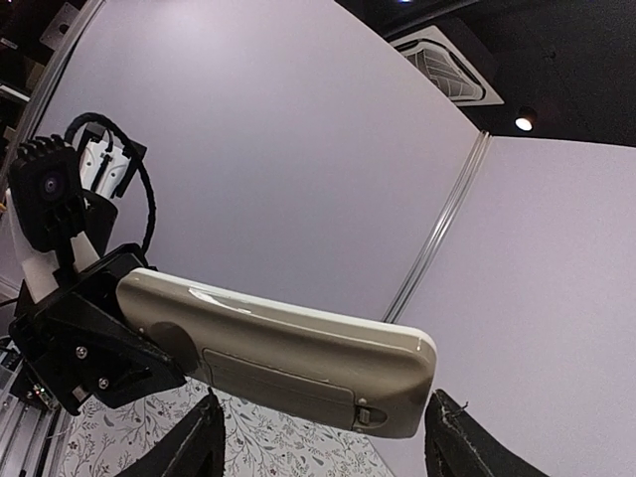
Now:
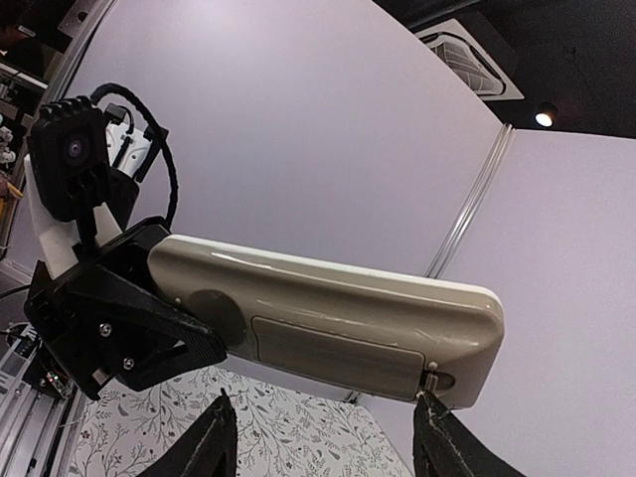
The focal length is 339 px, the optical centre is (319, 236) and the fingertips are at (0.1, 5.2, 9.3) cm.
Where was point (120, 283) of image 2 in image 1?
[93, 311]
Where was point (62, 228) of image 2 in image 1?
[41, 257]
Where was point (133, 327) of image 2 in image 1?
[106, 351]
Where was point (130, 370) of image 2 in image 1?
[105, 389]
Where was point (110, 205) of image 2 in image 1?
[88, 232]
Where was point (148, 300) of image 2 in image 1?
[117, 328]
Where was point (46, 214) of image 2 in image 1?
[26, 243]
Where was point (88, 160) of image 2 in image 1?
[63, 195]
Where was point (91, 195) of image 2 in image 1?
[67, 227]
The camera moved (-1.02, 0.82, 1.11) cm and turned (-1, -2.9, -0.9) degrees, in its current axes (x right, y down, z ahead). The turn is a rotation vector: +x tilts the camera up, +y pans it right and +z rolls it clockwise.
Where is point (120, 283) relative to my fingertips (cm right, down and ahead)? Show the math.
Match in image 1: (93, 311)
Lens distortion: too large to triangulate
Depth ≈ 12.5 cm
Right of the camera ≈ -8.4 cm
Down from the camera ≈ 2.0 cm
From the fingertips = (right, down, depth) − fingertips = (-8.4, 2.0, 12.5) − (0.1, 5.2, 9.3) = (-8.5, -3.2, 3.2) cm
Would the fingertips close on that exact spot? no
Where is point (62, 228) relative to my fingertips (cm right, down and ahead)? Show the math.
Match in image 1: (41, 257)
Lens distortion: too large to triangulate
Depth ≈ 13.9 cm
Right of the camera ≈ -13.2 cm
Down from the camera ≈ -0.4 cm
From the fingertips = (right, down, depth) − fingertips = (-13.2, -0.4, 13.9) − (0.1, 5.2, 9.3) = (-13.3, -5.6, 4.6) cm
Would the fingertips close on that exact spot? no
